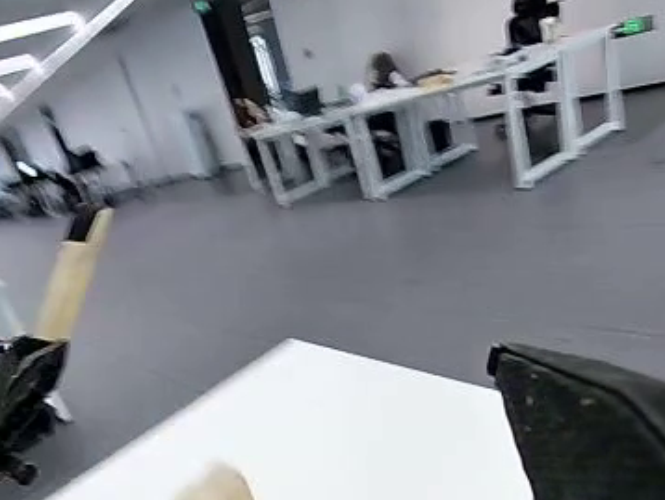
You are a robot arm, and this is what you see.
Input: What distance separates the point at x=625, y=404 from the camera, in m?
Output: 0.070 metres
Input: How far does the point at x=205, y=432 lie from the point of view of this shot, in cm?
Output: 65.9 centimetres
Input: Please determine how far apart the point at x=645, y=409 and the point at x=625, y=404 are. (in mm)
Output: 2 millimetres
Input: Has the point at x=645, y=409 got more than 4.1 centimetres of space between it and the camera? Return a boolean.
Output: true
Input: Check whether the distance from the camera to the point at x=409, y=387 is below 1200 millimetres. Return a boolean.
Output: true
